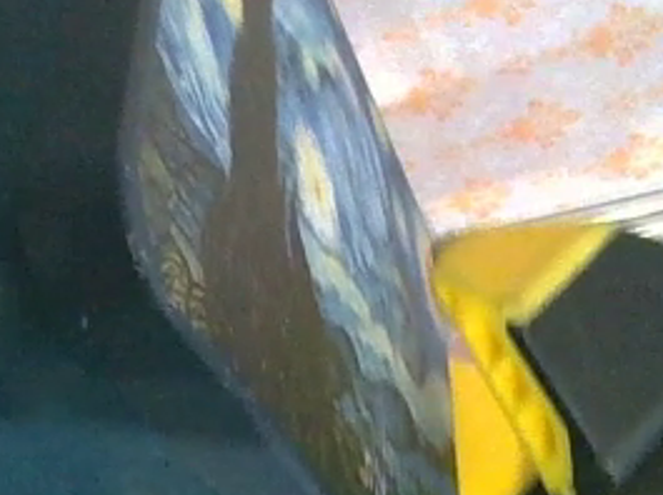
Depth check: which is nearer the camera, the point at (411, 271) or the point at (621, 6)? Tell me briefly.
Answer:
Should be the point at (411, 271).
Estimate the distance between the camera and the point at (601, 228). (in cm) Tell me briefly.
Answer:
Around 22.6cm.
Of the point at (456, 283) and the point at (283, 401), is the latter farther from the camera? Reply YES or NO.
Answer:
NO.
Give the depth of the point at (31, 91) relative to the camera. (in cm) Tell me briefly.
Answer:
Close to 12.4cm.
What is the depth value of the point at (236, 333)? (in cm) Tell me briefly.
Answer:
12.9cm from the camera.
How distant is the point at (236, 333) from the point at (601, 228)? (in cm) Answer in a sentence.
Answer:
My estimate is 12.0cm.
